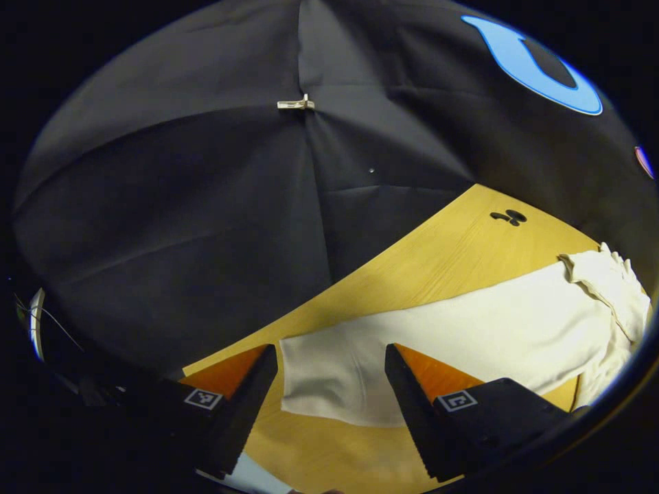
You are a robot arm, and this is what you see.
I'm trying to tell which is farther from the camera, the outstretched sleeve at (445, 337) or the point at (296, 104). The point at (296, 104).
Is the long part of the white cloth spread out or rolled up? It is spread out.
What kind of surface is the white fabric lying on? A pale wooden tabletop
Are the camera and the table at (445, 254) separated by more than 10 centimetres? Yes.
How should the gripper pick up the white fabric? Pinch an edge and lift gently
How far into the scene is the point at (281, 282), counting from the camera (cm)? 58.6 centimetres.
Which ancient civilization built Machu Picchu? The Inca
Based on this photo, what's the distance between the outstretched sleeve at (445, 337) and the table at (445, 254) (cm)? 14.8 centimetres.
